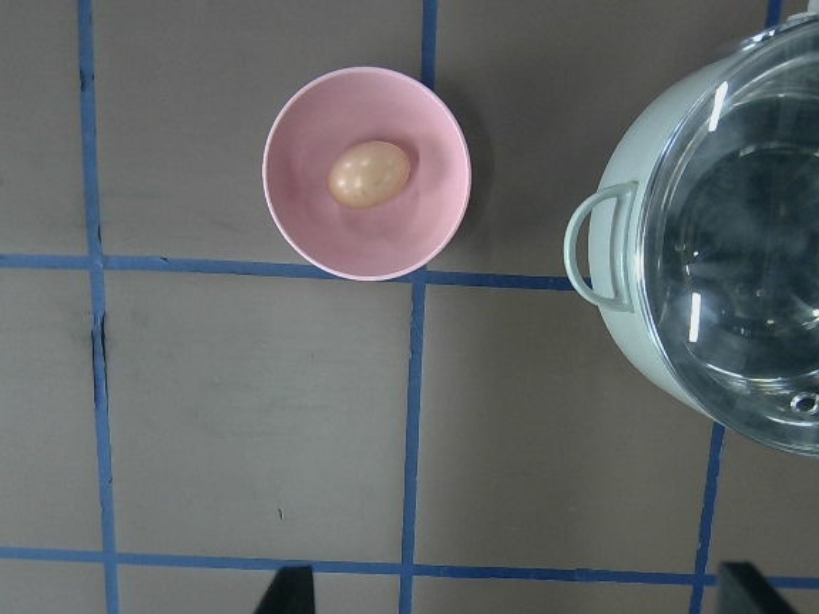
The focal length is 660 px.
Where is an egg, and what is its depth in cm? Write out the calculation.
Location: (371, 171)
Endpoints: (329, 175), (409, 175)
Apparent size = 409 - 329 = 80 px
Physical size ~ 5.4 cm
Distance from the camera = focal length * physical size / apparent size = 660 * 5.4 / 80 = 44.6 cm
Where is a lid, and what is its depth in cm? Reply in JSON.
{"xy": [755, 242], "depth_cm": 43.3}
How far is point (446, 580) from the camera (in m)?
0.535
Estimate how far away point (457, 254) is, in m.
0.489
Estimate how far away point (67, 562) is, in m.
0.528
